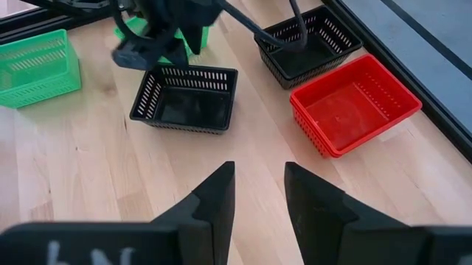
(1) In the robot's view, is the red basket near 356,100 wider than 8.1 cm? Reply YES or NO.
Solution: YES
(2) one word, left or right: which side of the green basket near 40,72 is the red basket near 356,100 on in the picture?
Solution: right
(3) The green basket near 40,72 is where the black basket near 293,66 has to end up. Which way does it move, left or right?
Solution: left
